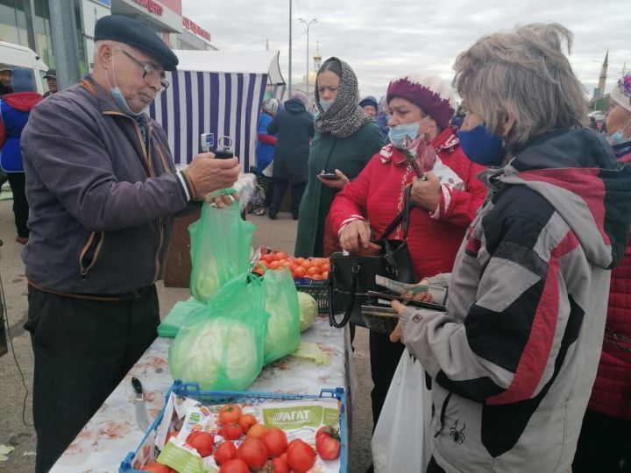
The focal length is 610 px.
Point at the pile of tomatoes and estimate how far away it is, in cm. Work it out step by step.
Position in the image: (295, 265)
Edges: (258, 261), (328, 270)
Apparent span = sqrt((328 - 258)**2 + (270 - 261)**2) = 71 px
Real span ~ 29.1 cm
Depth = focal length * real span / apparent span = 610 * 29.1 / 71 = 250.0 cm
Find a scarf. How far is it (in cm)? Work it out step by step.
Position in the image: (343, 108)
Edges: (336, 137), (350, 66)
Apparent span = sqrt((350 - 336)**2 + (137 - 66)**2) = 72 px
Real span ~ 35.6 cm
Depth = focal length * real span / apparent span = 610 * 35.6 / 72 = 301.6 cm
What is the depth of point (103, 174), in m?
1.723
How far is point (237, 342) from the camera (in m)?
1.702
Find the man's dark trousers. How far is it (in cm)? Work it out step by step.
Position in the image: (81, 359)
Edges: (37, 471), (151, 285)
Apparent span = sqrt((151 - 37)**2 + (471 - 285)**2) = 218 px
Real span ~ 67.0 cm
Depth = focal length * real span / apparent span = 610 * 67.0 / 218 = 187.5 cm
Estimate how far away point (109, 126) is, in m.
1.828
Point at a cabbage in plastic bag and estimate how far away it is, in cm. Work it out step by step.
Position in the image: (280, 315)
Edges: (280, 271), (281, 357)
Apparent span = sqrt((281 - 280)**2 + (357 - 271)**2) = 86 px
Real span ~ 26.8 cm
Depth = focal length * real span / apparent span = 610 * 26.8 / 86 = 190.1 cm
